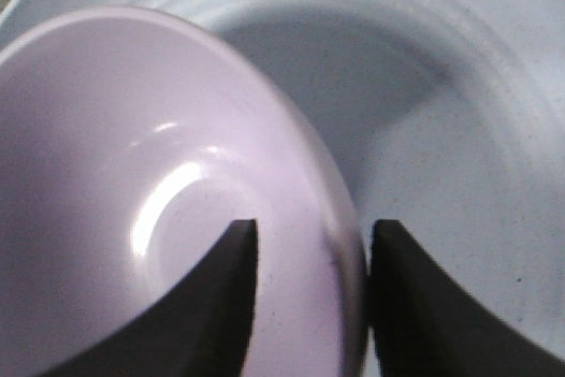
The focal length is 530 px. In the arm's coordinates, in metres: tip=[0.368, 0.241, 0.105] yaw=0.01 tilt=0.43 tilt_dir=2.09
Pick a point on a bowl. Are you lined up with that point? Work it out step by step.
Bowl: at (129, 134)
Where the gripper would land: (316, 258)
Offset right in the picture ~ -0.069 m
Offset up in the picture ~ 0.026 m
Picture right, in the arm's axes = (cos(yaw), sin(yaw)) = (cos(0.01), sin(0.01)) = (1.000, 0.010)
Picture up, in the arm's axes = (-sin(yaw), cos(yaw)) = (-0.010, 1.000)
Move = offset right * picture right + offset up * picture up = -0.069 * (1.000, 0.010) + 0.026 * (-0.010, 1.000) = (-0.069, 0.025) m
New position = tip + move = (0.368, 0.241) + (-0.069, 0.025) = (0.299, 0.266) m
Distance to move = sqrt((-0.069)**2 + 0.025**2) = 0.073 m
Lined up (within 0.02 m)? 0.073 >= 0.02, so no
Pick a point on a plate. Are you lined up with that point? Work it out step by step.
Plate: at (480, 111)
Where the gripper would land: (316, 258)
Offset right in the picture ~ 0.039 m
Offset up in the picture ~ 0.036 m
Picture right, in the arm's axes = (cos(yaw), sin(yaw)) = (cos(0.01), sin(0.01)) = (1.000, 0.010)
Picture up, in the arm's axes = (-sin(yaw), cos(yaw)) = (-0.010, 1.000)
Move = offset right * picture right + offset up * picture up = 0.039 * (1.000, 0.010) + 0.036 * (-0.010, 1.000) = (0.039, 0.036) m
New position = tip + move = (0.368, 0.241) + (0.039, 0.036) = (0.407, 0.277) m
Distance to move = sqrt(0.039**2 + 0.036**2) = 0.053 m
Lined up (within 0.02 m)? 0.053 >= 0.02, so no
